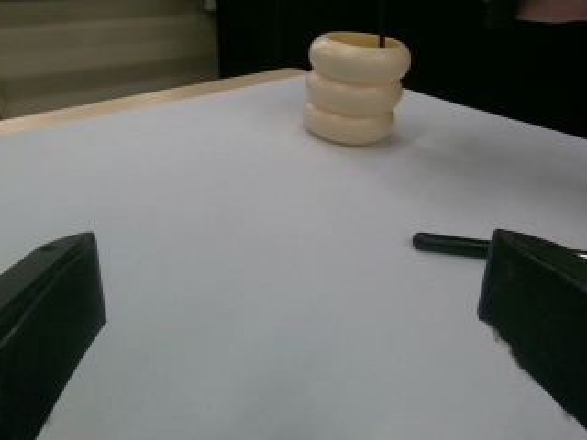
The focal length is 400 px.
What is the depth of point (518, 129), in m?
0.50
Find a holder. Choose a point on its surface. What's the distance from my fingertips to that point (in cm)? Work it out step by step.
Where the fingertips would meet: pixel (285, 246), depth ≈ 11.4 cm
Holder: pixel (356, 87), depth ≈ 39.0 cm
Forward = object depth - fingertip depth = 39.0 - 11.4 = 27.6 cm
Right of the fingertips ≈ 9.4 cm
Down from the fingertips ≈ -13.9 cm
Distance = √(forward² + right² + down²) = √(27.6² + 9.4² + (-13.9)²) = 32.3 cm
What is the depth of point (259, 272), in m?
0.25
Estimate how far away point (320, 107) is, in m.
0.42
